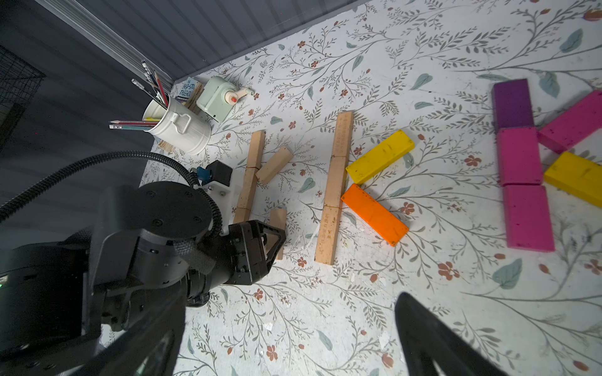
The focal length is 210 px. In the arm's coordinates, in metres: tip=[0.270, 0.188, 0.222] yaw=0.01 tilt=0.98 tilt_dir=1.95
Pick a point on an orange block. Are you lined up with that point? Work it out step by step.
Orange block: at (375, 214)
Going straight down, the gripper lands at: (372, 293)
Gap right in the image: about 0.019 m
Gap up in the image: about 0.089 m
Image right, in the arm's axes = (cos(yaw), sin(yaw)) = (cos(0.01), sin(0.01)) = (1.000, 0.010)
Image up, in the arm's axes = (-sin(yaw), cos(yaw)) = (-0.010, 1.000)
Move = gap right * image right + gap up * image up = 0.019 * (1.000, 0.010) + 0.089 * (-0.010, 1.000) = (0.018, 0.089) m
Goal = tip + move = (0.270, 0.188) + (0.018, 0.089) = (0.288, 0.277) m
Length of the move = sqrt(0.018^2 + 0.089^2) = 0.091 m
Lined up (within 0.02 m)? 0.091 >= 0.02, so no
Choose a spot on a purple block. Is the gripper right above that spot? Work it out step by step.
Purple block: at (512, 103)
Going straight down, the gripper lands at: (372, 293)
Gap right in the image: about 0.185 m
Gap up in the image: about 0.191 m
Image right, in the arm's axes = (cos(yaw), sin(yaw)) = (cos(0.01), sin(0.01)) = (1.000, 0.010)
Image up, in the arm's axes = (-sin(yaw), cos(yaw)) = (-0.010, 1.000)
Move = gap right * image right + gap up * image up = 0.185 * (1.000, 0.010) + 0.191 * (-0.010, 1.000) = (0.183, 0.193) m
Goal = tip + move = (0.270, 0.188) + (0.183, 0.193) = (0.453, 0.381) m
Length of the move = sqrt(0.183^2 + 0.193^2) = 0.266 m
Lined up (within 0.02 m)? 0.266 >= 0.02, so no
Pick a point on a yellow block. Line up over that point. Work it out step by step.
Yellow block: at (379, 156)
Going straight down, the gripper lands at: (372, 293)
Gap right in the image: about 0.037 m
Gap up in the image: about 0.166 m
Image right, in the arm's axes = (cos(yaw), sin(yaw)) = (cos(0.01), sin(0.01)) = (1.000, 0.010)
Image up, in the arm's axes = (-sin(yaw), cos(yaw)) = (-0.010, 1.000)
Move = gap right * image right + gap up * image up = 0.037 * (1.000, 0.010) + 0.166 * (-0.010, 1.000) = (0.035, 0.166) m
Goal = tip + move = (0.270, 0.188) + (0.035, 0.166) = (0.305, 0.354) m
Length of the move = sqrt(0.035^2 + 0.166^2) = 0.170 m
Already lined up (within 0.02 m)? 0.170 >= 0.02, so no
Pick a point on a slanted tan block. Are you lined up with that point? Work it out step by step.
Slanted tan block: at (274, 165)
Going straight down, the gripper lands at: (372, 293)
Gap right in the image: about -0.142 m
Gap up in the image: about 0.195 m
Image right, in the arm's axes = (cos(yaw), sin(yaw)) = (cos(0.01), sin(0.01)) = (1.000, 0.010)
Image up, in the arm's axes = (-sin(yaw), cos(yaw)) = (-0.010, 1.000)
Move = gap right * image right + gap up * image up = -0.142 * (1.000, 0.010) + 0.195 * (-0.010, 1.000) = (-0.144, 0.194) m
Goal = tip + move = (0.270, 0.188) + (-0.144, 0.194) = (0.126, 0.382) m
Length of the move = sqrt((-0.144)^2 + 0.194^2) = 0.242 m
Lined up (within 0.02 m)? 0.242 >= 0.02, so no
